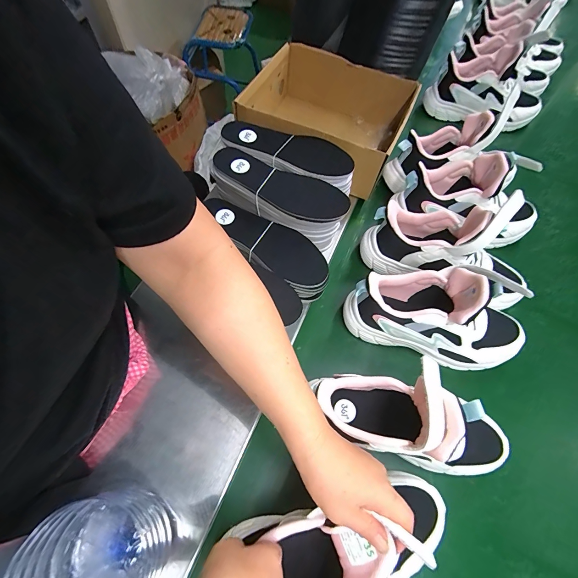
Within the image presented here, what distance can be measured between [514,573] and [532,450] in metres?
0.140

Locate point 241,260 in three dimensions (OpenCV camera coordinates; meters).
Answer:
(-0.042, -0.025, 0.278)

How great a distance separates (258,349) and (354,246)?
1.112 feet

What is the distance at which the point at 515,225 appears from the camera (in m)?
0.526

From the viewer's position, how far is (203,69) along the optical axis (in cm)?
131.7

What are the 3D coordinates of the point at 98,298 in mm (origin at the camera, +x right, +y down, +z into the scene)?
(-132, 7, 221)

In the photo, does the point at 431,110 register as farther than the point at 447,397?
Yes

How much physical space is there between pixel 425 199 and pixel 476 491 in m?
0.405

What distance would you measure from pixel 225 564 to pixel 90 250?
236mm

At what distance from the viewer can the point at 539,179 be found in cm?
66.8

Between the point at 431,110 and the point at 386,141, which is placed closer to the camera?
the point at 386,141

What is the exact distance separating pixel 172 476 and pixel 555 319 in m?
0.596

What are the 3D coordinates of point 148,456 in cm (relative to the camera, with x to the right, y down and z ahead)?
(-15.9, 19.0, 36.0)

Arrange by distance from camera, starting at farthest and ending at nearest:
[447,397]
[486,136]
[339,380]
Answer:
[486,136] > [339,380] > [447,397]

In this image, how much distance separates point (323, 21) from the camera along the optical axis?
0.928 m

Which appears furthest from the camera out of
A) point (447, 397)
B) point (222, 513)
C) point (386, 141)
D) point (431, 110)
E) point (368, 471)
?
point (431, 110)

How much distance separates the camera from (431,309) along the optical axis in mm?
385

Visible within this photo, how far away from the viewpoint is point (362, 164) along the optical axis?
19.99 inches

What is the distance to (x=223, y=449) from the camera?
14.49 inches

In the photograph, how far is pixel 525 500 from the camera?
0.390m

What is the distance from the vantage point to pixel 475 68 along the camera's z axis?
65.5 cm

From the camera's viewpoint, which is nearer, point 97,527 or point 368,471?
point 368,471

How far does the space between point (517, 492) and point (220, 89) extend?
177.7cm
